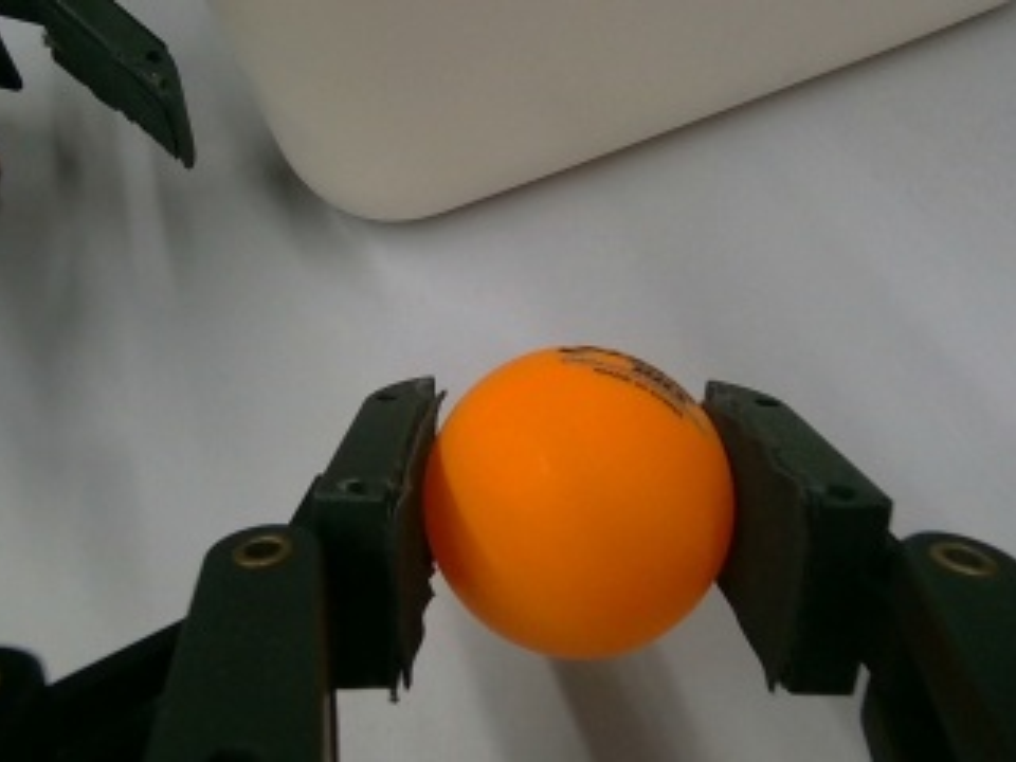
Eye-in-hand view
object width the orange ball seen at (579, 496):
0.033 m
